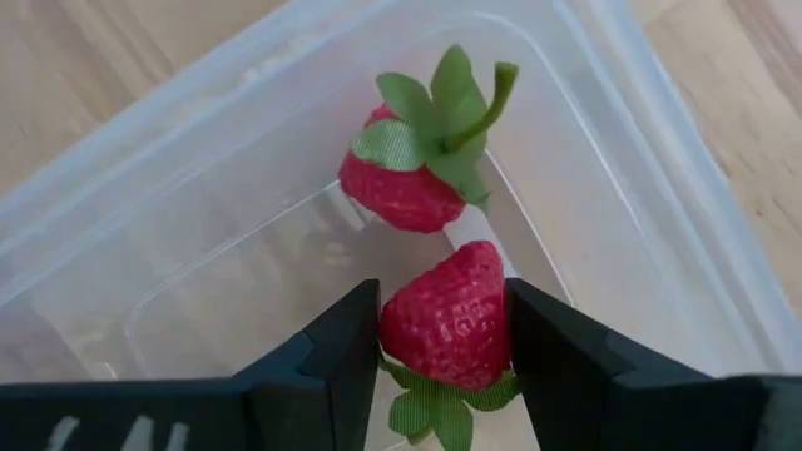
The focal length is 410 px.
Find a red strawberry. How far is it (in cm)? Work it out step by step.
Location: (444, 325)
Edges: (380, 326), (505, 312)
Apparent span = sqrt((505 - 380)^2 + (326 - 312)^2) = 126 px
True span ≈ 2.8 cm
Distance from the camera = focal length * true span / apparent span = 410 * 2.8 / 126 = 9.1 cm
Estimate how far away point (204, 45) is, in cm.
11.5
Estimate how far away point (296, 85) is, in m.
0.115
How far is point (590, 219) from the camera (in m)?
0.114
